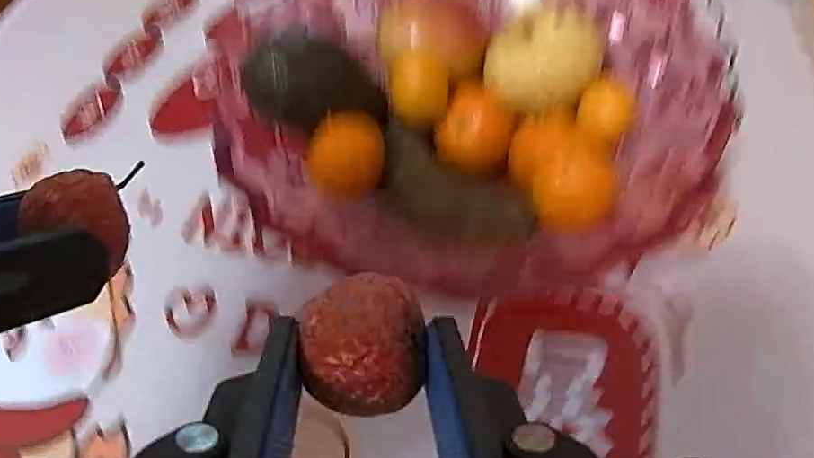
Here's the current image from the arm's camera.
Q1. If I'm looking through this camera, how far away is the brownish round fruit seen at x=362, y=335? I need it in metres. Tell me briefly.
A1. 0.105 metres.

Q2. Measure the width of the brownish round fruit seen at x=362, y=335 from the image. I need it in metres. Tell me briefly.
A2. About 0.025 metres across.

